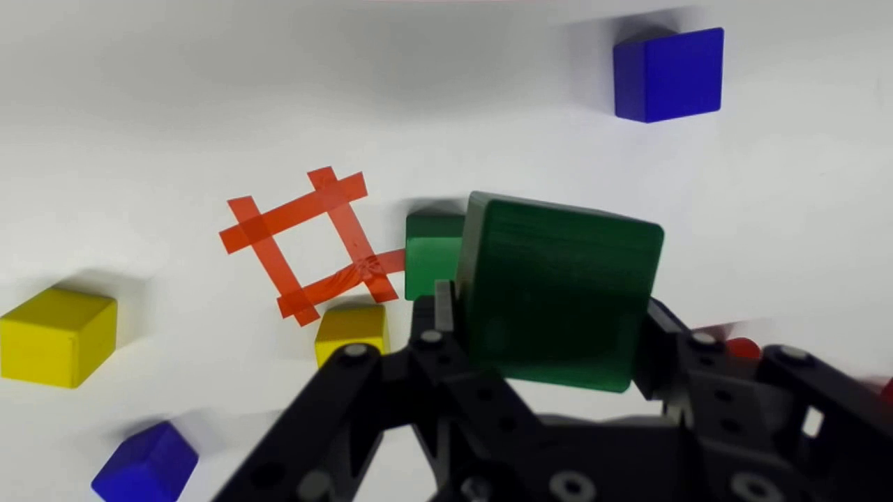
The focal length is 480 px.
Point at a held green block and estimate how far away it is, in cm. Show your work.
Position in the image: (561, 293)
Edges: (540, 382), (567, 207)
Apparent size = √((567 − 540)² + (382 − 207)²) = 177 px
Physical size ≈ 5.2 cm
Distance = focal length × physical size / apparent size = 480 × 5.2 / 177 = 14.1 cm
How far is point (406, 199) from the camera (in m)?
0.359
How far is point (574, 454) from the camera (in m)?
0.077
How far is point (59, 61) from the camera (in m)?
0.312
